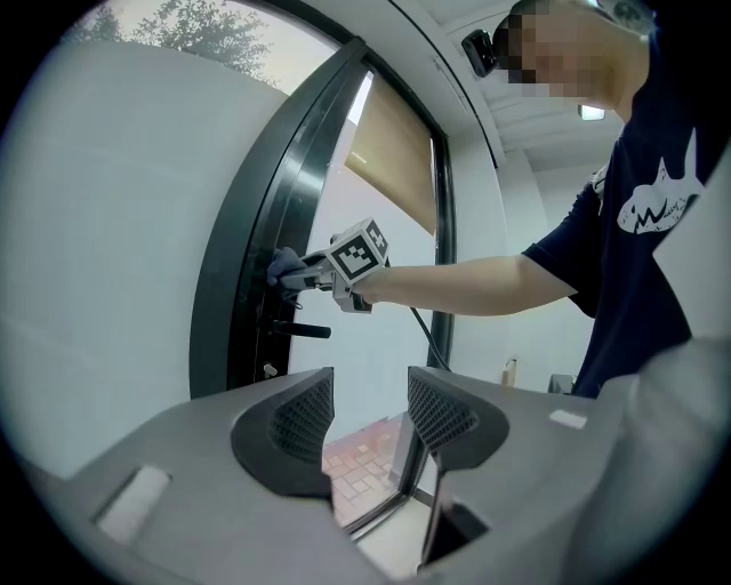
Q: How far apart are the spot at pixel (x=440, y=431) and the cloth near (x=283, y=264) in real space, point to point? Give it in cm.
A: Roughly 30.0 centimetres in a straight line.
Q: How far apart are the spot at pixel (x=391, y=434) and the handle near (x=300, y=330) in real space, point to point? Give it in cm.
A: Roughly 66.8 centimetres in a straight line.
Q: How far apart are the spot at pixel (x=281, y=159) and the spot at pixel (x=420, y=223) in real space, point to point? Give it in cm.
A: Roughly 59.9 centimetres in a straight line.
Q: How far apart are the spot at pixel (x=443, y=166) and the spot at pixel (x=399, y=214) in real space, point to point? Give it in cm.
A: Roughly 69.2 centimetres in a straight line.
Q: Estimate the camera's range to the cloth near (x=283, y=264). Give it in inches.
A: I'd estimate 11.0 inches.
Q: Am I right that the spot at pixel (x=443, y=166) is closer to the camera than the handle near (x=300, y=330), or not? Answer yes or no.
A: No
